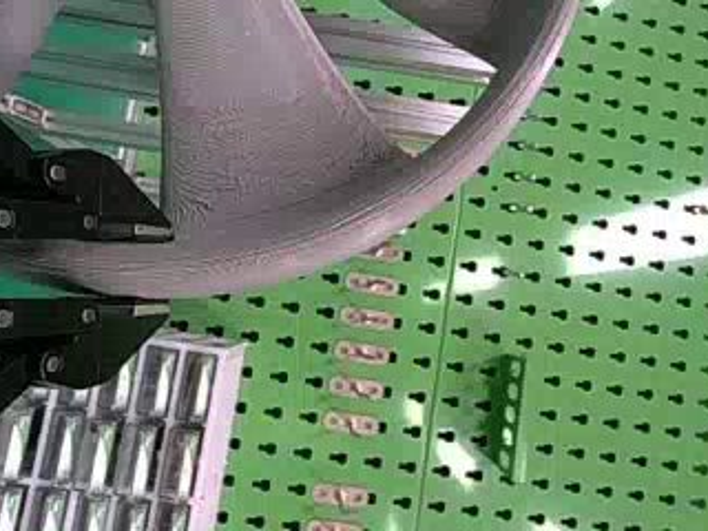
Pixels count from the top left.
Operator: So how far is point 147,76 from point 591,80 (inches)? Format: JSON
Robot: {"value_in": 27.7}
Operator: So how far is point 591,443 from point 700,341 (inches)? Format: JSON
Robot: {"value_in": 9.4}
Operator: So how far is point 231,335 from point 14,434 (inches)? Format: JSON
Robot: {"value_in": 10.6}
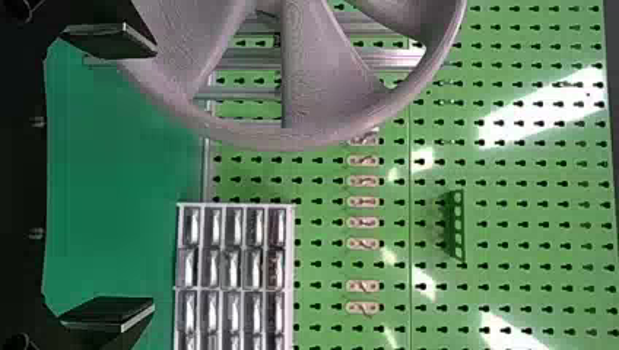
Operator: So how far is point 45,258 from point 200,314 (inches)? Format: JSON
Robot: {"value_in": 13.0}
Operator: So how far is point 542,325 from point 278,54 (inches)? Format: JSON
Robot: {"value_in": 33.4}
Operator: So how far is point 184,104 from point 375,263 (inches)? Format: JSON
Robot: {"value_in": 25.3}
